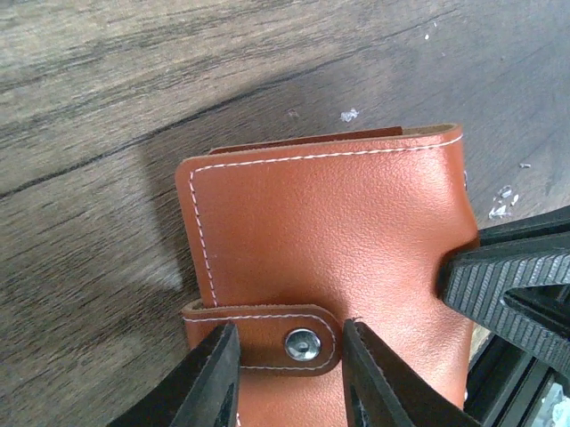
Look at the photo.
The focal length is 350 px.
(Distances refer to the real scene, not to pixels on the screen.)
* **Euclidean distance the point at x=224, y=35 to the point at x=496, y=245:** 0.10 m.
* **farther item, the point at x=36, y=206 vs the point at x=224, y=35:** The point at x=224, y=35.
* **the point at x=496, y=245 camera depth:** 0.10 m.
* **distance from camera to the point at x=106, y=347:** 0.09 m.
* **the point at x=150, y=197 depth value:** 0.09 m.
* **the point at x=355, y=45 distance to camera:** 0.13 m.
